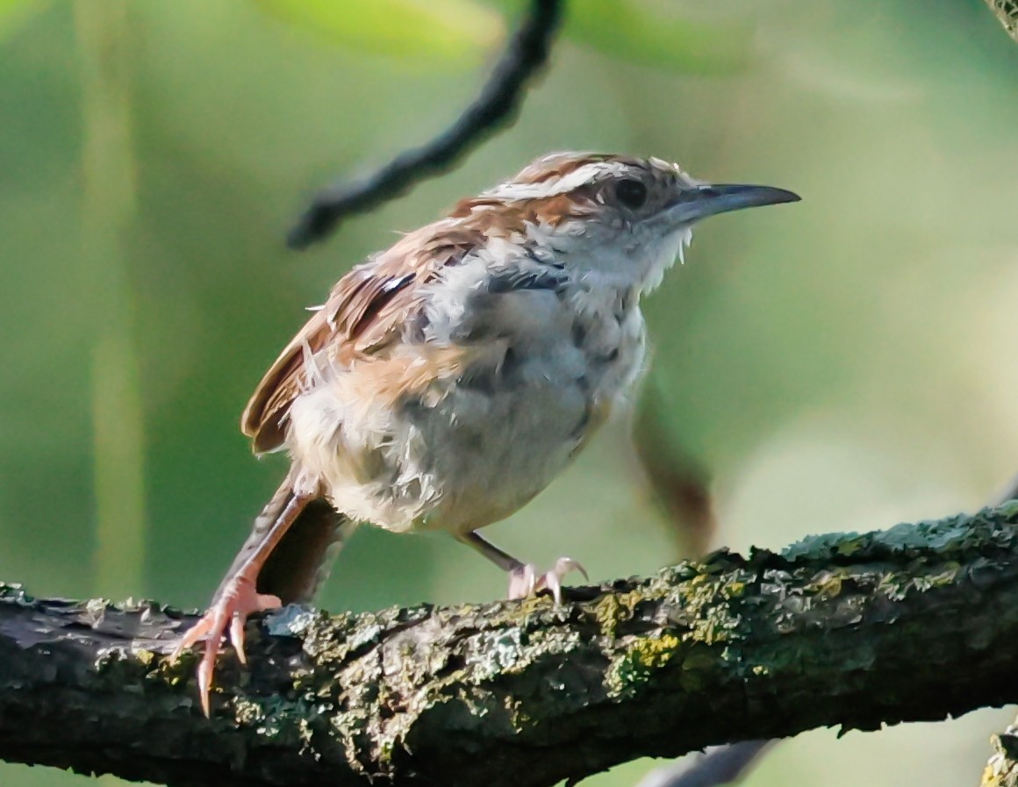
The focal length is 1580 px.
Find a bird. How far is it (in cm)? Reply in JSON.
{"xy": [459, 370], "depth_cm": 21.2}
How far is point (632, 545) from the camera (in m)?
0.305
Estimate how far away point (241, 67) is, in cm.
31.6
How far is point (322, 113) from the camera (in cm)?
31.6
